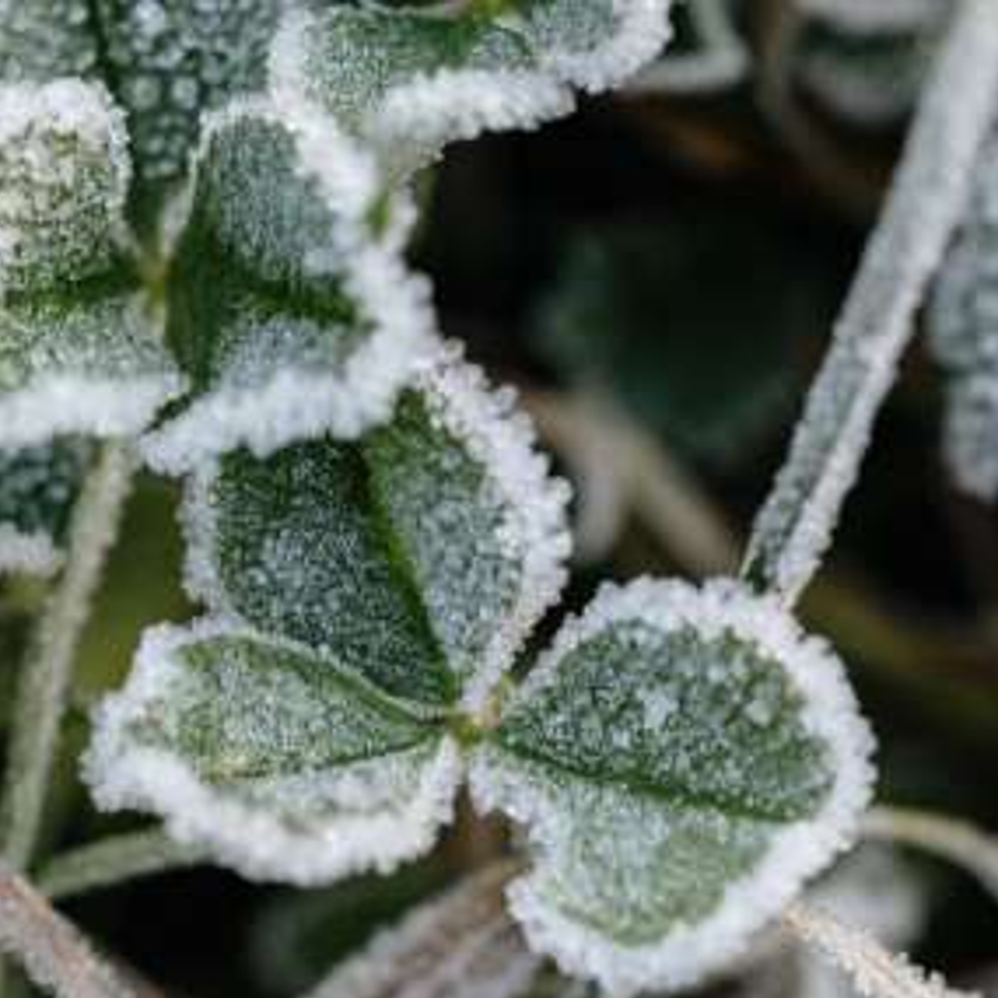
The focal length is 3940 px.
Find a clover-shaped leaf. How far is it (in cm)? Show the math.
Position in the image: (337, 639)
Edge pixels: (190, 838), (506, 400)
Span in pixels = √((506 - 190)² + (838 - 400)²) = 540 px
Actual span ≈ 2.1 cm
Distance = focal length · actual span / span in pixels = 3940 · 2.1 / 540 = 15.3 cm
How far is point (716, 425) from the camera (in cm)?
19.9
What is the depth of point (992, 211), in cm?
17.7
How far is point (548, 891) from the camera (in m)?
0.149
